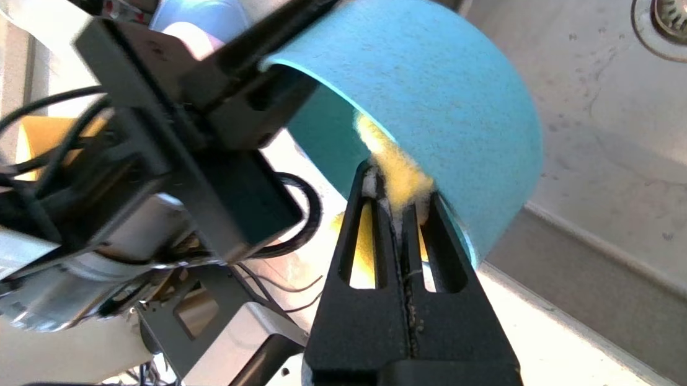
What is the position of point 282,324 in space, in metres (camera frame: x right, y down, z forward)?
(-0.077, 0.166, 0.504)

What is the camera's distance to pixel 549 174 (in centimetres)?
46.7

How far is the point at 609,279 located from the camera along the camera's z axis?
0.395 m

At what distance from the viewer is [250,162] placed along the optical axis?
0.169 metres

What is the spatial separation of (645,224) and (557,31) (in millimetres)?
236

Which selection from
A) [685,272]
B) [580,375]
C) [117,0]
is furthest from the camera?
[117,0]

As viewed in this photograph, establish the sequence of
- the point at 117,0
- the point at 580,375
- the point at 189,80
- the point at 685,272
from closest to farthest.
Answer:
the point at 189,80 → the point at 580,375 → the point at 685,272 → the point at 117,0

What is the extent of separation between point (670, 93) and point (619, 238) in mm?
160

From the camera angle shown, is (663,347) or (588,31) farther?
(588,31)

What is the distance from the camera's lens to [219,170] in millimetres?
153

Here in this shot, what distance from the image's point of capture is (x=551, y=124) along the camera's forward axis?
46.1 centimetres

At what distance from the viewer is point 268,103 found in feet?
0.473

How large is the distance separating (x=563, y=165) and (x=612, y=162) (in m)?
0.049

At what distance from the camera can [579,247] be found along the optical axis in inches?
18.00

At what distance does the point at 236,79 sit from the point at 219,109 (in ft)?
0.047

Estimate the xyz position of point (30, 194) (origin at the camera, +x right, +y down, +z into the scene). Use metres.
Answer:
(-0.127, 0.000, 0.162)

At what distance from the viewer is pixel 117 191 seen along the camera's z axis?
152 mm

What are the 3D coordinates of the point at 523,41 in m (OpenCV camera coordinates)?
(0.217, -0.183, 0.468)

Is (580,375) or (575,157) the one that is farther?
(575,157)

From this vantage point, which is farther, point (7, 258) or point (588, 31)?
point (588, 31)

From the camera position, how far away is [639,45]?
0.405 meters

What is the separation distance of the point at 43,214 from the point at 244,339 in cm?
37.6

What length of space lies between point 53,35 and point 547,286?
34.87 inches
